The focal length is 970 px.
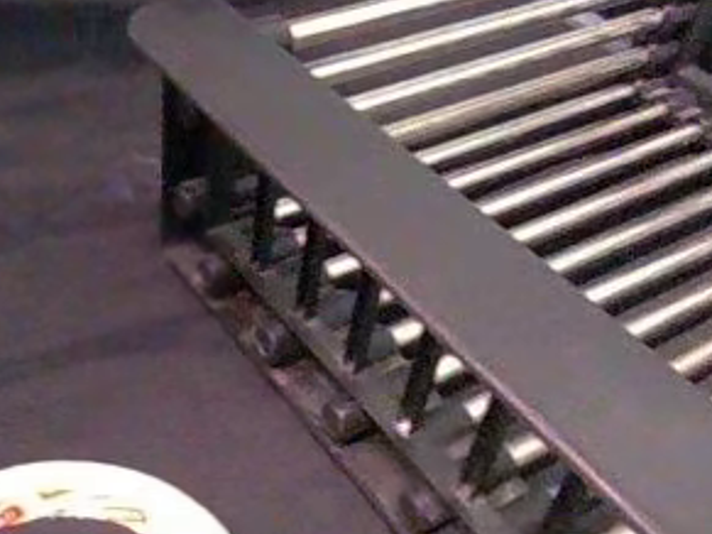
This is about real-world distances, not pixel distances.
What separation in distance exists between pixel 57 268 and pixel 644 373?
192 millimetres

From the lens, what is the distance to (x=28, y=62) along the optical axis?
0.389m

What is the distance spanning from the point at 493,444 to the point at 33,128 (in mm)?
225

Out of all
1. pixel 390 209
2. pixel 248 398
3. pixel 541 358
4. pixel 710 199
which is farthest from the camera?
pixel 710 199

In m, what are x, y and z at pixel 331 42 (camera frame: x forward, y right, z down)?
(0.296, -0.008, -0.067)

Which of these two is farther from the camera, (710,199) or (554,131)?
(554,131)

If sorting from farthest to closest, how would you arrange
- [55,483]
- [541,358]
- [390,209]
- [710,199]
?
[710,199] > [55,483] > [390,209] > [541,358]

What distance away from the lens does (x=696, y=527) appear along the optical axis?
0.477ft

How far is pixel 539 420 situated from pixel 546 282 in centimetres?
3.2

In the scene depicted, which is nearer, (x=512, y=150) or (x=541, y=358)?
(x=541, y=358)

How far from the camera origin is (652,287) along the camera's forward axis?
31.1cm

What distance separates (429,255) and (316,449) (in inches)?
3.54

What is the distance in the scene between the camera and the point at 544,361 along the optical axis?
0.550 ft

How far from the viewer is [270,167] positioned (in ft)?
0.664

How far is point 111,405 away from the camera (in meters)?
0.257

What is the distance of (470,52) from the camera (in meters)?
0.384

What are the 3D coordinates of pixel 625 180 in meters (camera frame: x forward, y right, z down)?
(0.364, 0.096, -0.031)

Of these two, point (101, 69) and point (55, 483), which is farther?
point (101, 69)

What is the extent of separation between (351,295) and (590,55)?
167mm

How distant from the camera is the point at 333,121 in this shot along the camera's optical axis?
217 millimetres

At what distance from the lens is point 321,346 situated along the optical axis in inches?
10.01

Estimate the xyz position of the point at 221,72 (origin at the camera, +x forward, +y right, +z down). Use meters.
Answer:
(0.229, -0.032, -0.046)

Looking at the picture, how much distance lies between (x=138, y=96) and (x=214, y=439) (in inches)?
6.94
